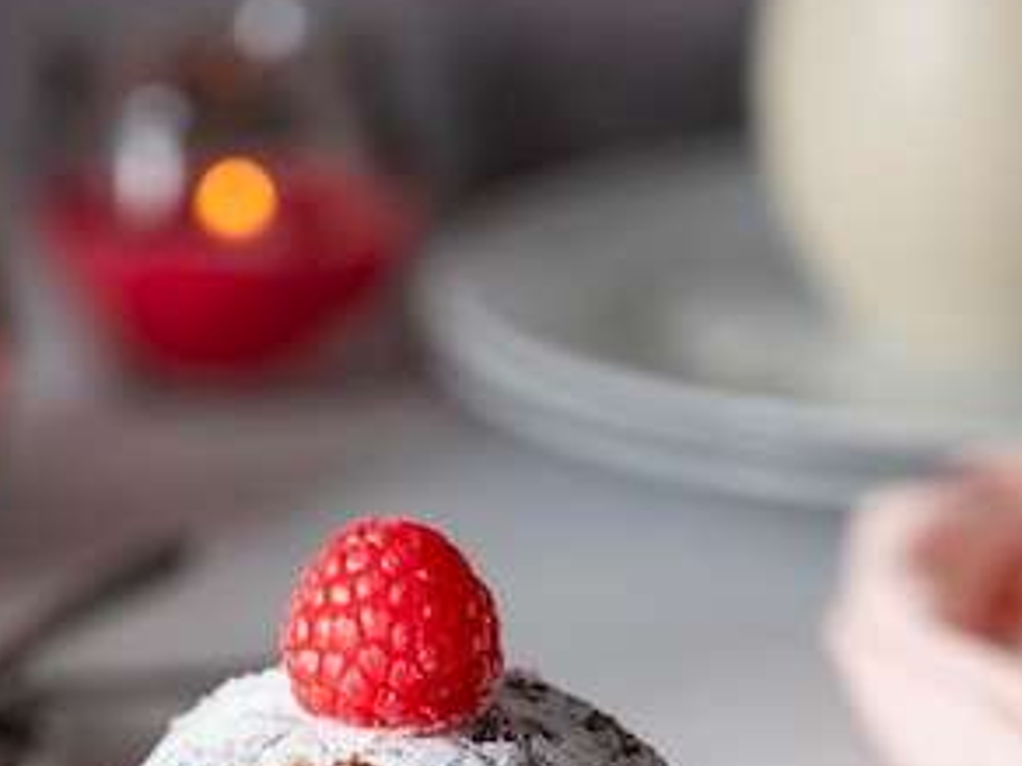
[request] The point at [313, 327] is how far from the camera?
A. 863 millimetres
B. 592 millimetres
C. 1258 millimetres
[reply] A.
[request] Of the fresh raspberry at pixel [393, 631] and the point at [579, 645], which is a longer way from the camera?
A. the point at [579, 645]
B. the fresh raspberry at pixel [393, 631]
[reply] A.
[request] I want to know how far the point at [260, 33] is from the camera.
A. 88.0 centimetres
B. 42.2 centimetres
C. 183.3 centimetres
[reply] A.
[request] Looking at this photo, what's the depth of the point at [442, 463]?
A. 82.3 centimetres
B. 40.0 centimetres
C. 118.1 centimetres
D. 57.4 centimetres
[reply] A.
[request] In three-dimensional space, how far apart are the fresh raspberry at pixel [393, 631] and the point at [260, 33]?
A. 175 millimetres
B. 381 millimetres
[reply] B.
